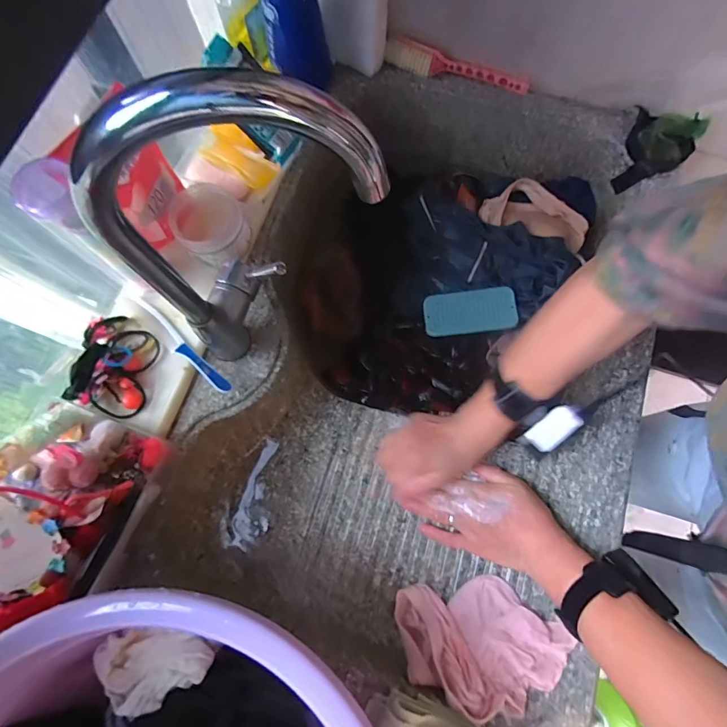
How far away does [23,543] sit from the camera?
0.380 metres

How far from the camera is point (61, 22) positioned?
0.607m

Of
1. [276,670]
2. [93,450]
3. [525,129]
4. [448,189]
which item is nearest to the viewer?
[276,670]

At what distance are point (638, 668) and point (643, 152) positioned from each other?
0.605 meters

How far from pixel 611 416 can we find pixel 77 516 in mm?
588

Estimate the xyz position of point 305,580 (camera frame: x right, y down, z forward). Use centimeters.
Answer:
(-7.4, 27.4, 52.2)

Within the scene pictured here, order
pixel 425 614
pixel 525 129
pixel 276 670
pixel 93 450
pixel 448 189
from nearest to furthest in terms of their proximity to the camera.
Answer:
pixel 276 670 → pixel 93 450 → pixel 425 614 → pixel 525 129 → pixel 448 189

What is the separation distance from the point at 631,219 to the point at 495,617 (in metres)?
0.421

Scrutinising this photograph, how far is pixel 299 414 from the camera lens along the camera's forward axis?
0.594m

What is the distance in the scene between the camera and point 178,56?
2.216 ft

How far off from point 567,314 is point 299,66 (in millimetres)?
507

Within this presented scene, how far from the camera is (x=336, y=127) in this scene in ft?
0.741

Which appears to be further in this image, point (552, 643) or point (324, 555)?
point (324, 555)

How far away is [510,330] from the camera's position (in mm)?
633

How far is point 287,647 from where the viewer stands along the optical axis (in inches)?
11.48

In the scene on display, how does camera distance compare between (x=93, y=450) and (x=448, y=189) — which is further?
(x=448, y=189)

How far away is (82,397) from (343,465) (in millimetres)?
322

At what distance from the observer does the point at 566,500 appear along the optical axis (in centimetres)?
48.3

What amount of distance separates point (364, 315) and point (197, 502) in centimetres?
36.8

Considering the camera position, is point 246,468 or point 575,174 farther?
point 575,174

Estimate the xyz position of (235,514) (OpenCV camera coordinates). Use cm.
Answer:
(-17.2, 20.4, 55.8)

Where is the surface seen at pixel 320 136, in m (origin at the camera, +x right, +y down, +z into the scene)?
(-0.024, -0.124, 0.225)

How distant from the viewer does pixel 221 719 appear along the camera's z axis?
30.5 cm
